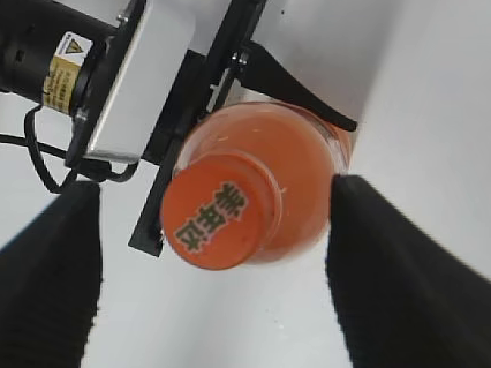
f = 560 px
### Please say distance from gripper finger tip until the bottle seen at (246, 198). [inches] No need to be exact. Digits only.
2

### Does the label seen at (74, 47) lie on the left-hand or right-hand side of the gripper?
left

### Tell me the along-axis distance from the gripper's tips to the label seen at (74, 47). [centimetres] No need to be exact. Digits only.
23

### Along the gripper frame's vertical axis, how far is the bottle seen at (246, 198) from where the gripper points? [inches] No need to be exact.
down by 1

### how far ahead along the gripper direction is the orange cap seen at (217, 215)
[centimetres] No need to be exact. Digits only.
5

